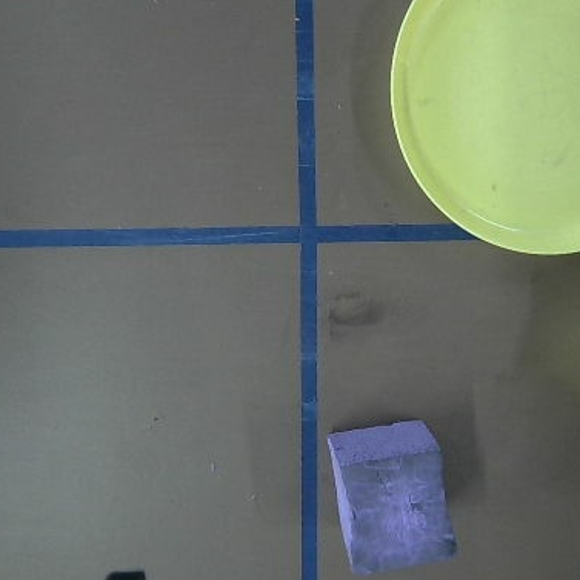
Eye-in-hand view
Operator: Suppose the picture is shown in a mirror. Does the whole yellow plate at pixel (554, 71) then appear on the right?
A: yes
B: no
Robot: B
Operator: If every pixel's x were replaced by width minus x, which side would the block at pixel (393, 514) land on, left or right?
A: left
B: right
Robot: A
